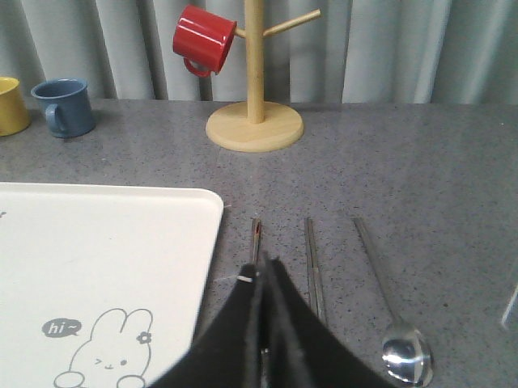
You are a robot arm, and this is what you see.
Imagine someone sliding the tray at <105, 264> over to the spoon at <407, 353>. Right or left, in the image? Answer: right
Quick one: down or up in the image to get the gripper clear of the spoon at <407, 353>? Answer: up
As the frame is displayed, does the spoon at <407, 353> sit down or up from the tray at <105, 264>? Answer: down
